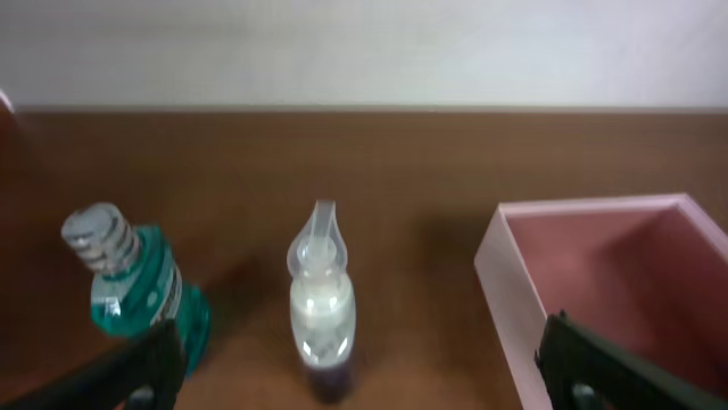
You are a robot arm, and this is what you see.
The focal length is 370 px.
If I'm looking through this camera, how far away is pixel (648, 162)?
539 millimeters.
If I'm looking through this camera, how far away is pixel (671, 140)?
578 millimeters.
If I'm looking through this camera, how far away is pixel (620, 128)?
597 millimeters.
